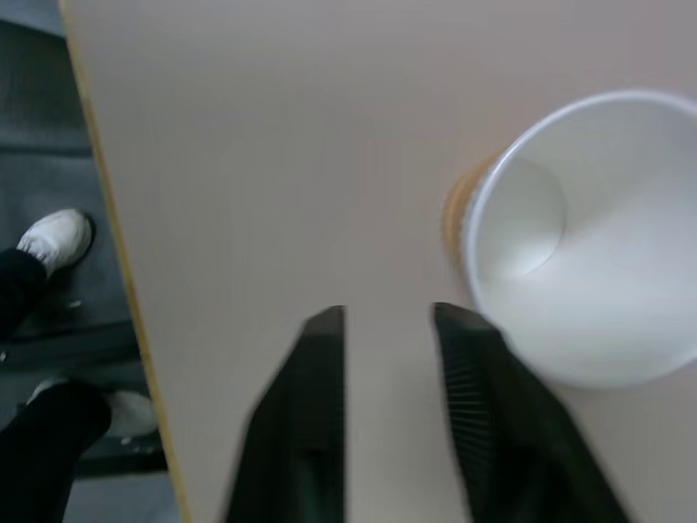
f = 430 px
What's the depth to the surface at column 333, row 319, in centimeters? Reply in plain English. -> In this image, the depth of the surface at column 333, row 319 is roughly 8.6 centimeters.
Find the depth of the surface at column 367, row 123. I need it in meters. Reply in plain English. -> In camera coordinates, the surface at column 367, row 123 has a depth of 0.186 meters.
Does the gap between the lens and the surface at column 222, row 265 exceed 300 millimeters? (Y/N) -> N
